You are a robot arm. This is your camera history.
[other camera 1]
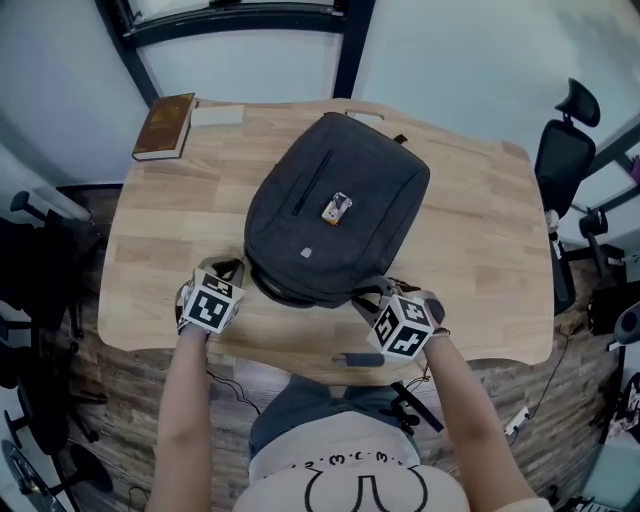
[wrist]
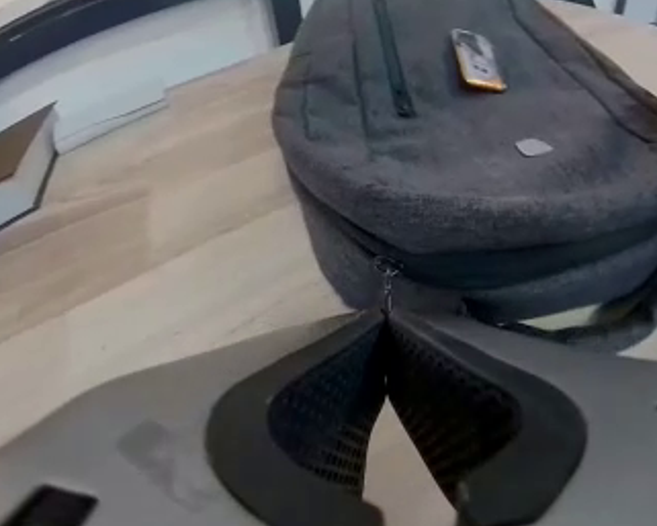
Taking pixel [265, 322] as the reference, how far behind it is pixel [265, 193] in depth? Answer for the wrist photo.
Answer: 5.5cm
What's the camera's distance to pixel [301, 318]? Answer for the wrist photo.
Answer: 16.4cm
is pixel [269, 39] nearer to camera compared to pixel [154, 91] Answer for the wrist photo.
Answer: nope
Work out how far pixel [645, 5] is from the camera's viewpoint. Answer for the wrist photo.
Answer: 101.3cm
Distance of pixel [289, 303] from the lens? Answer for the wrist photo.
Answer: 17.0cm
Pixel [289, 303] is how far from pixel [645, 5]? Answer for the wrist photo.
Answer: 307.3cm
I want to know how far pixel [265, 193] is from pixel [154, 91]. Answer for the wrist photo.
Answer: 27.6cm
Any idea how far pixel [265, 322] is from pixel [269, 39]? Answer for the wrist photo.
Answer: 76.8cm
